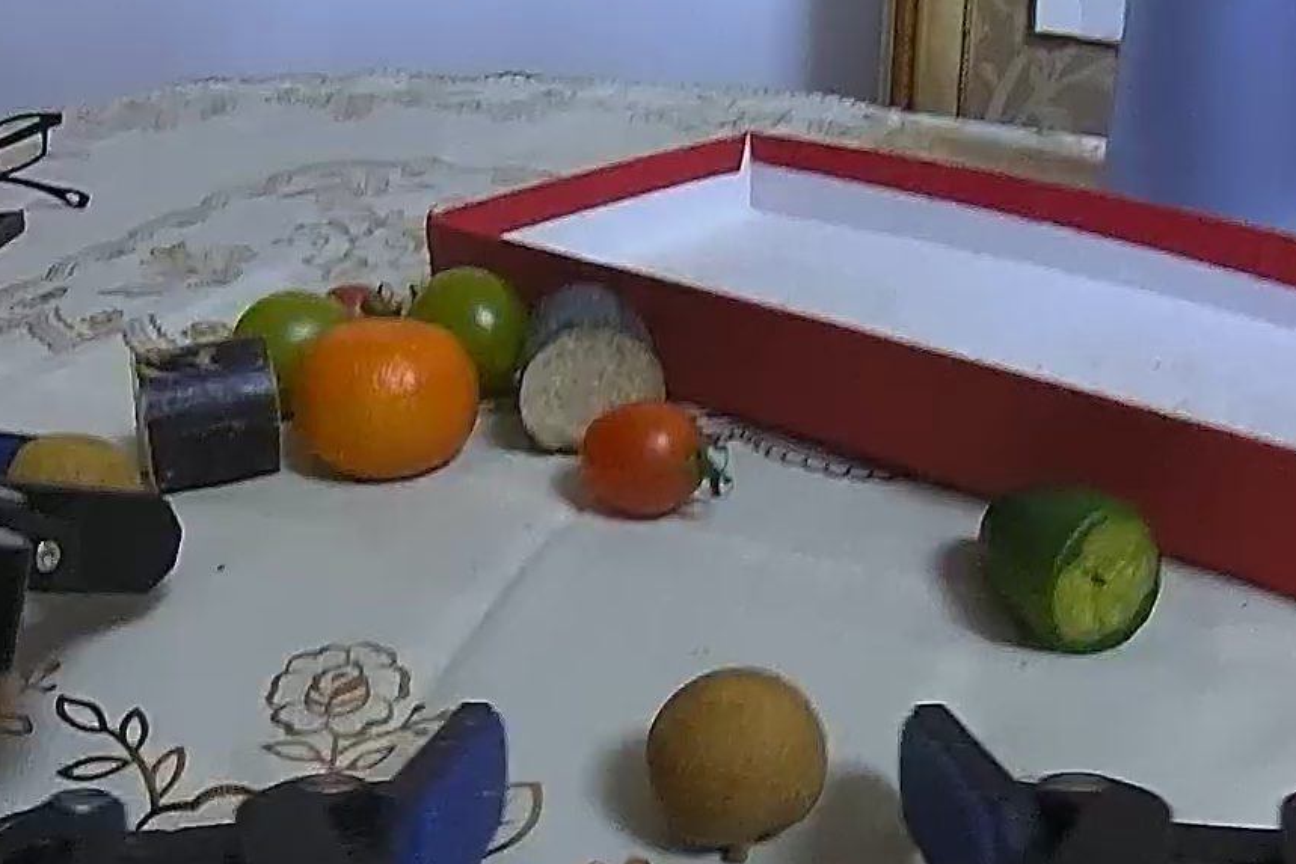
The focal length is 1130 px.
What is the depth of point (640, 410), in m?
0.248
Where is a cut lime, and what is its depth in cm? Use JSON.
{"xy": [1071, 560], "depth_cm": 19.9}
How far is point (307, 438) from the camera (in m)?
0.256
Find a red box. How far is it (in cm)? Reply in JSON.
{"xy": [1147, 315], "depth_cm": 37.5}
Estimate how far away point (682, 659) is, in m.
0.204
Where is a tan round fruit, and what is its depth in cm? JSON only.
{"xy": [735, 744], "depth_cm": 15.5}
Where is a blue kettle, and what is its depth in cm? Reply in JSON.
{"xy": [1272, 62], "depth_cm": 42.7}
